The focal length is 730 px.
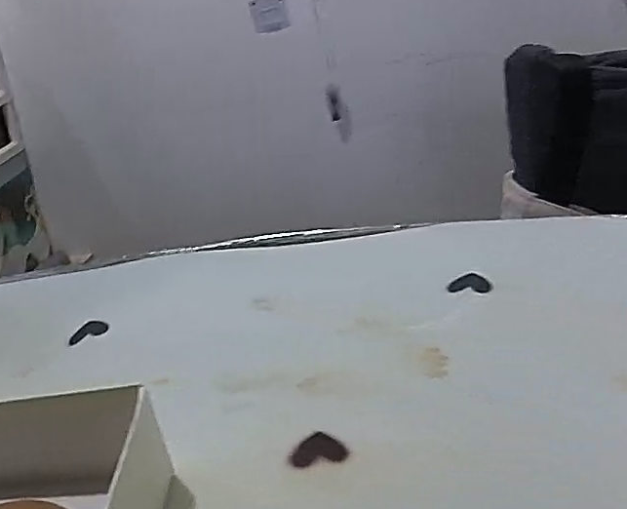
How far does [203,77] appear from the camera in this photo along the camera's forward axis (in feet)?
3.742

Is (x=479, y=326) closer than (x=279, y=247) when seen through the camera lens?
Yes

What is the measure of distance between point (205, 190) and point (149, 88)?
199 mm

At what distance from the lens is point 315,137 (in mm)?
1151

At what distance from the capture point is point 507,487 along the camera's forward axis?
287mm

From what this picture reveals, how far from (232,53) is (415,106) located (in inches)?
11.59

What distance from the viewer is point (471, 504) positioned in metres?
0.282

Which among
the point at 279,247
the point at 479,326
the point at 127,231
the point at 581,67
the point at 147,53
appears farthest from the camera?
the point at 127,231

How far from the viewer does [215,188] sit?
1213mm

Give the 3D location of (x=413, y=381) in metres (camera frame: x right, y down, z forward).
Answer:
(0.052, 0.065, 0.368)

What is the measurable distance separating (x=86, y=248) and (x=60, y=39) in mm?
387

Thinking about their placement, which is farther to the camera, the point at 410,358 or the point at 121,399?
the point at 410,358

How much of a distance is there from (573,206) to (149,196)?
77.5 cm

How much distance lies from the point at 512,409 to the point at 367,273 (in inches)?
6.95

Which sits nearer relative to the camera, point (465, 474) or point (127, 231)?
point (465, 474)

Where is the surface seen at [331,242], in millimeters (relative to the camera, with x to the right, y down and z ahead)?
(13, -9, 542)

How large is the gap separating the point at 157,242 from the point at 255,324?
33.51 inches

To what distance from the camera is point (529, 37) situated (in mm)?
1033

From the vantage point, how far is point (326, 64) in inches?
43.45

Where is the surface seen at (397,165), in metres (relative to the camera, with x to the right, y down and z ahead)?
(0.131, -0.144, 1.147)

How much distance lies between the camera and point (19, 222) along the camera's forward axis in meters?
1.193

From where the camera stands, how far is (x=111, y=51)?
114.0 centimetres

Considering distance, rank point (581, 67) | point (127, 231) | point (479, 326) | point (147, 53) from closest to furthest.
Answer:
point (479, 326) → point (581, 67) → point (147, 53) → point (127, 231)
